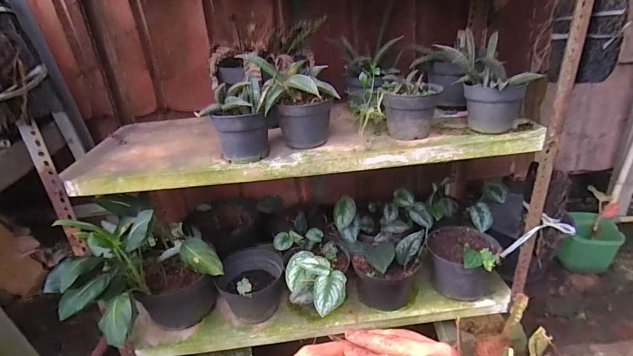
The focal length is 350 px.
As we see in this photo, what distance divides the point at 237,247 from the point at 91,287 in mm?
512

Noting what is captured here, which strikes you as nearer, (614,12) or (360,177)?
(614,12)

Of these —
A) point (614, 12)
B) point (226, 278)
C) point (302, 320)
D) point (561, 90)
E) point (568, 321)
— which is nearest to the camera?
point (614, 12)

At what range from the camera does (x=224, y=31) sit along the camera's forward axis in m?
1.058

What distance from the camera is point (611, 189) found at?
128.7 centimetres

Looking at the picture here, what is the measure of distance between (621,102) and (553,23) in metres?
0.779

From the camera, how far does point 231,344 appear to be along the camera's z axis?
2.827ft

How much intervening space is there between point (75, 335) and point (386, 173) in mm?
1255

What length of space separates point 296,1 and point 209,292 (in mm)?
854

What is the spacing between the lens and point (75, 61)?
3.502ft

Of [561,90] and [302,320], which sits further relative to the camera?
[302,320]

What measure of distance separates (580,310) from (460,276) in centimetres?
63.3

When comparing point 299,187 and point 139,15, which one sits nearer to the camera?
point 139,15

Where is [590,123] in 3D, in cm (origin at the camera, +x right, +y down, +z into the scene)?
(93.8, -18.7, 120.9)

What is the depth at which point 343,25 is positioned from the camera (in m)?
1.054

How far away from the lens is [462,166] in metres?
1.140

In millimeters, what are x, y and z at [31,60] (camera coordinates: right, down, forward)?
(-438, -182, 544)

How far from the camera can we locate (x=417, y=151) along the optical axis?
69.5cm

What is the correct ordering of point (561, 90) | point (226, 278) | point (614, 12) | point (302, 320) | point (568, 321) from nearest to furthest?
point (614, 12)
point (561, 90)
point (302, 320)
point (226, 278)
point (568, 321)

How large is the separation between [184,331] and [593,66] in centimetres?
106.8

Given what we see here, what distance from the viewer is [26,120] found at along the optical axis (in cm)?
59.6

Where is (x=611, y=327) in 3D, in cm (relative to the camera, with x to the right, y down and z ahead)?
(100.0, 50.9, 119.7)

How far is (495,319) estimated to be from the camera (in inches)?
35.03
